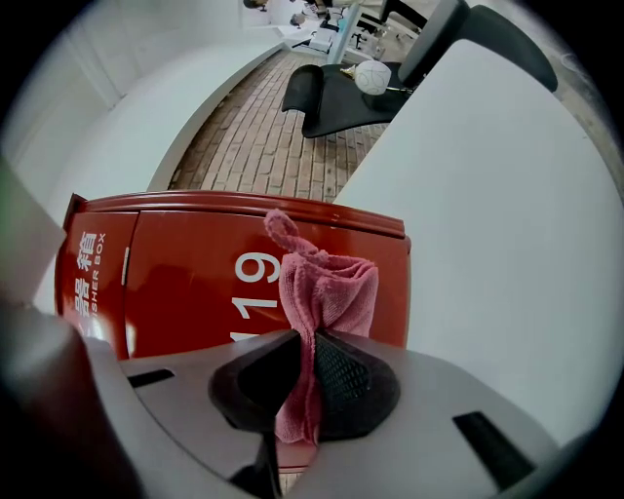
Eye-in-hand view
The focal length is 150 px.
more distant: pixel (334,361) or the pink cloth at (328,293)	the pink cloth at (328,293)
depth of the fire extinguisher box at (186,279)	0.100 m
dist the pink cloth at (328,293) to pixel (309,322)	0.025 m
